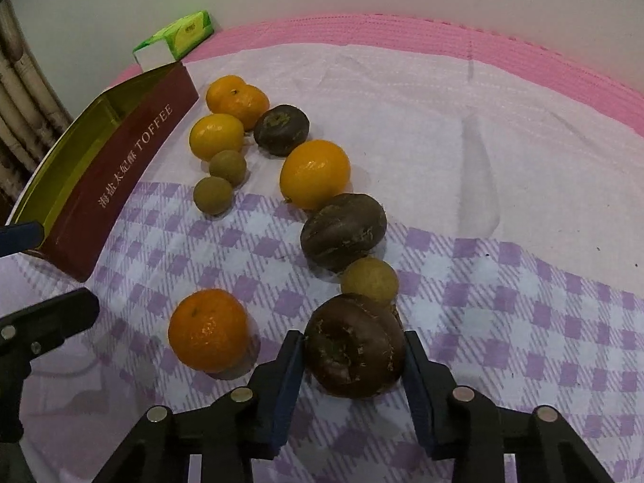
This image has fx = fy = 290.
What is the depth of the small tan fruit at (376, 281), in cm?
12.2
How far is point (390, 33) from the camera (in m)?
0.280
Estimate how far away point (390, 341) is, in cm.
9.8
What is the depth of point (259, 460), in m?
0.104
